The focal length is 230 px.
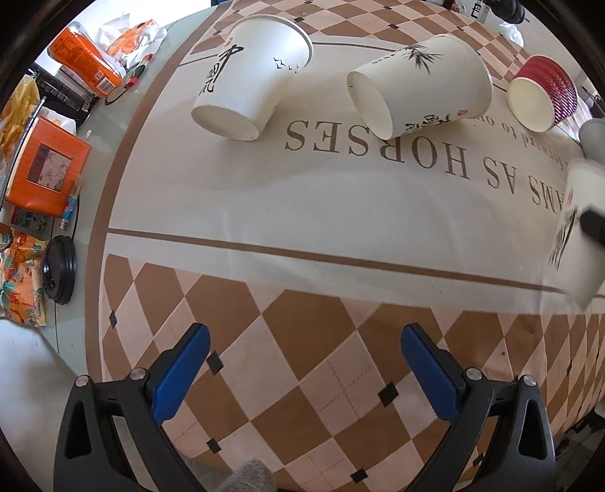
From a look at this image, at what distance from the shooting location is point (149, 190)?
180 millimetres

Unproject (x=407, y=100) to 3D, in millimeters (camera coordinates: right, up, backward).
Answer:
(66, 99, -111)

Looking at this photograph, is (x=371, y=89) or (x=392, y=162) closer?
(x=371, y=89)

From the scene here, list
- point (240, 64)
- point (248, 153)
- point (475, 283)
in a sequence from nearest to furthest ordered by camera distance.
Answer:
point (240, 64)
point (475, 283)
point (248, 153)

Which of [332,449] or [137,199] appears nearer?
[332,449]

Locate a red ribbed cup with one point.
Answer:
(543, 92)

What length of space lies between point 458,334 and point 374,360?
68mm

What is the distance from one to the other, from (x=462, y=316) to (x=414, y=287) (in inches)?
1.92

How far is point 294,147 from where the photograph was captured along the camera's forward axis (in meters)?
0.168

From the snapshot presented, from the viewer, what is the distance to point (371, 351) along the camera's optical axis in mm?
143

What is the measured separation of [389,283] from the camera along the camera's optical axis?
0.148 m

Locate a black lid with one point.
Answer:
[59, 270]

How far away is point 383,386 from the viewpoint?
0.138 meters

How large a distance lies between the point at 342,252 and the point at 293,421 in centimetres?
13.1

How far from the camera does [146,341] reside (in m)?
0.162

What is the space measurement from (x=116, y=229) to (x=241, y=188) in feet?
0.490

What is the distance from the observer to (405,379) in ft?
0.450

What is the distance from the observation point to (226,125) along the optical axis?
0.149m

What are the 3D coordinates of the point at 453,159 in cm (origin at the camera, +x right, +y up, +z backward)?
(12.5, 8.1, -15.2)
